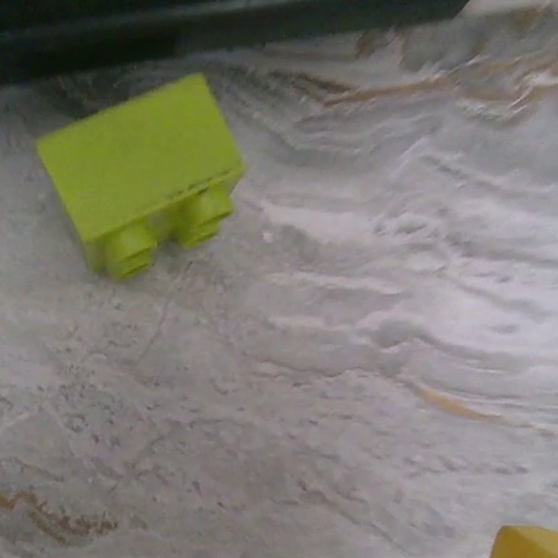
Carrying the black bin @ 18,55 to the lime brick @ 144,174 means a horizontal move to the right in the frame.
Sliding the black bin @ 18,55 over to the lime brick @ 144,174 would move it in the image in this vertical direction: down.
